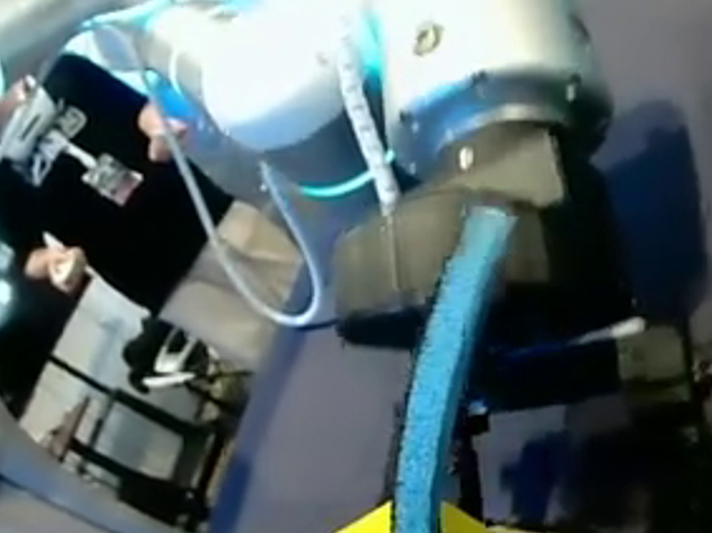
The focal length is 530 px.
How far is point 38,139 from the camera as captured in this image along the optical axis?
3.372 ft

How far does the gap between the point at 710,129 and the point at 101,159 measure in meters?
1.165

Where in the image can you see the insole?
[446,348]

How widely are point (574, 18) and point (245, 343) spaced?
1155 mm

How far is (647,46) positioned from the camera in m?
0.383

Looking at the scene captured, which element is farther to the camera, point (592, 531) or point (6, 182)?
point (6, 182)

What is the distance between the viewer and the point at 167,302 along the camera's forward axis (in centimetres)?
121.6

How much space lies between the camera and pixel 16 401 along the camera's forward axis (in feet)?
6.627

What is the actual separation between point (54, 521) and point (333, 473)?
54.5 cm

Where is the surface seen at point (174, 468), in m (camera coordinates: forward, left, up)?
(2.604, 1.006, -1.065)

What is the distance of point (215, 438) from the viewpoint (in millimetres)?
2473

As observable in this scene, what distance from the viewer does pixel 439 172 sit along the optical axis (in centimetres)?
20.1

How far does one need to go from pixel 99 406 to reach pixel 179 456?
527mm

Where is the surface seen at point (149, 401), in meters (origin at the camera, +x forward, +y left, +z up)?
(2.607, 1.112, -0.688)

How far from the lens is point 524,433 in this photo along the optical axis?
26.4 centimetres

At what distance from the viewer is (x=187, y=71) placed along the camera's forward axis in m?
0.416

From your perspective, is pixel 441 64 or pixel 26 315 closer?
pixel 441 64

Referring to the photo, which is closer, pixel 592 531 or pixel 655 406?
pixel 655 406
